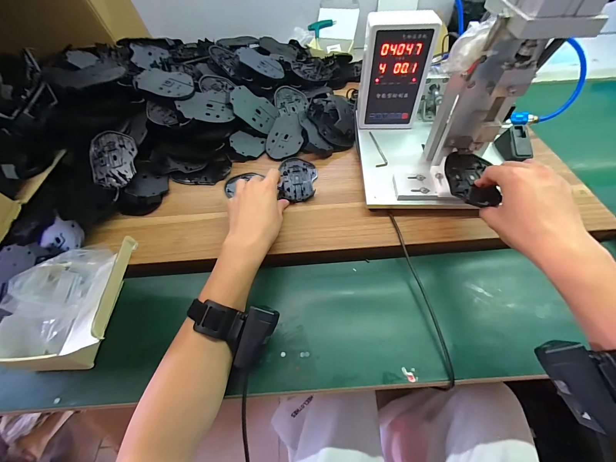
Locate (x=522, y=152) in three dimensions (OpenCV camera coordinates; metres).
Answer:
(0.367, -0.134, 0.467)

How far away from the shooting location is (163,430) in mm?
274

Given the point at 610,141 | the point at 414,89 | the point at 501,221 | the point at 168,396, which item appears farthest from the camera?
the point at 610,141

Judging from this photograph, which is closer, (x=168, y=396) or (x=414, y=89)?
(x=168, y=396)

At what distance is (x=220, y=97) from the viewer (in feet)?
1.783

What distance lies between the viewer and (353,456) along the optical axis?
404 mm

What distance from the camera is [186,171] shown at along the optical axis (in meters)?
0.526

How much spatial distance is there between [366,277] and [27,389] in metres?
0.476

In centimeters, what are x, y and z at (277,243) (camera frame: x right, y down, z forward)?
(-4.5, 1.8, 40.2)

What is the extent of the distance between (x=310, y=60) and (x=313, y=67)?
0.175ft

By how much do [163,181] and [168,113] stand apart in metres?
0.135

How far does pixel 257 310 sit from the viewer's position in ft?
1.051

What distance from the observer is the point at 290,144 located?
55.2 cm

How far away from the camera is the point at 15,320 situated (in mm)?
318

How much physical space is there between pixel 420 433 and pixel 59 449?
1103 mm

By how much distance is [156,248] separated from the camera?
0.424 meters

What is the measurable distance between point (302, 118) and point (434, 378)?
49.2cm

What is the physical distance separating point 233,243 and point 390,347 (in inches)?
9.69

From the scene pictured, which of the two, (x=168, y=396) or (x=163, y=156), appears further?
(x=163, y=156)

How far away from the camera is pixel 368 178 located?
47.1 cm

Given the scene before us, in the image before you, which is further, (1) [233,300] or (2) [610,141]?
(2) [610,141]

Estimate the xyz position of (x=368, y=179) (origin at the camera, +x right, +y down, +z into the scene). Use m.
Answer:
(0.104, -0.089, 0.470)

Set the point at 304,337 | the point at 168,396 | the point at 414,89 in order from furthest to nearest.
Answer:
the point at 414,89 → the point at 304,337 → the point at 168,396
